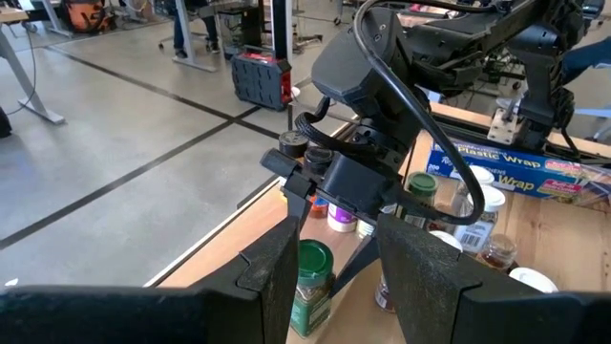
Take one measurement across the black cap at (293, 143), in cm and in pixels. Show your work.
Physical size ≈ 4.3 cm
Endpoints: (279, 136), (305, 149)
Size in the image = √((305 − 279)² + (149 − 136)²) = 29 px
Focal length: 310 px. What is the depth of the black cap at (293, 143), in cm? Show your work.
Distance = focal length × physical size / size in the image = 310 × 4.3 / 29 = 46.0 cm
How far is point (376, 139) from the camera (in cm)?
27.3
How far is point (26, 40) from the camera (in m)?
4.062
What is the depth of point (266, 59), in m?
2.514
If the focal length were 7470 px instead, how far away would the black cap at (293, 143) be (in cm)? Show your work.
Distance = focal length × physical size / size in the image = 7470 × 4.3 / 29 = 1107.6 cm
